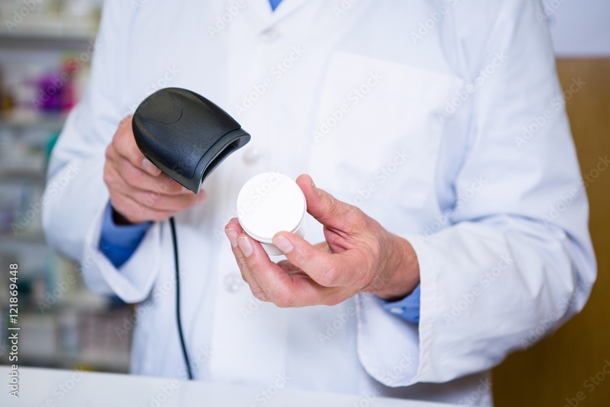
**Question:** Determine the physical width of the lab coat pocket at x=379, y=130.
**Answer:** 0.119 metres

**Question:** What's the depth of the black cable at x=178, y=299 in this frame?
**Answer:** 0.567 metres

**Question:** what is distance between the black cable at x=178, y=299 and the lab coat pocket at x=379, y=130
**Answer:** 0.211 metres

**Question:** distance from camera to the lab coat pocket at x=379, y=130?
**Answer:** 0.563 metres

